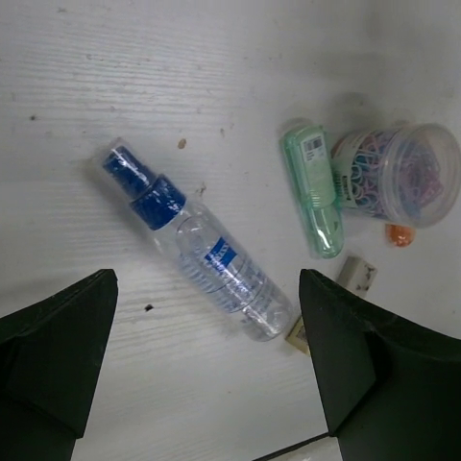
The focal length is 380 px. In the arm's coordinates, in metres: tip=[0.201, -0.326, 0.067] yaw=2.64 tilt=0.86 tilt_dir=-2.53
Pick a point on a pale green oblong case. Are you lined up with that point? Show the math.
Pale green oblong case: at (313, 192)
Where the gripper would land if lowered vertically: (170, 259)
Offset right in the image ≈ 0.092 m
Offset up in the image ≈ 0.031 m
Image right, in the arm's axes = (cos(yaw), sin(yaw)) = (cos(2.64), sin(2.64)) = (-0.877, 0.481)
Image up, in the arm's axes = (-sin(yaw), cos(yaw)) = (-0.481, -0.877)
Move = offset right · image right + offset up · image up = 0.092 · (-0.877, 0.481) + 0.031 · (-0.481, -0.877) = (-0.096, 0.017) m
Goal = tip + move = (0.201, -0.326) + (-0.096, 0.017) = (0.105, -0.309) m
Length of the move = √((-0.096)² + 0.017²) = 0.097 m
Lined up (within 0.02 m)? 0.097 ≥ 0.02, so no
